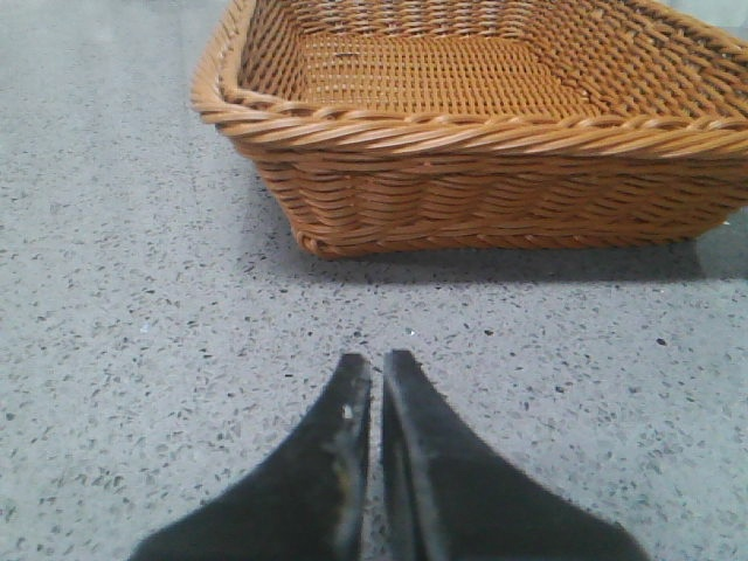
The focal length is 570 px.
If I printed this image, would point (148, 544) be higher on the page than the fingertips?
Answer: No.
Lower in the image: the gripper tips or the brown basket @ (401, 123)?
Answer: The gripper tips.
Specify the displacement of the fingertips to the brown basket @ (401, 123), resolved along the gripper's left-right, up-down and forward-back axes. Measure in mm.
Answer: Right: 9mm, then up: 49mm, then forward: 75mm.
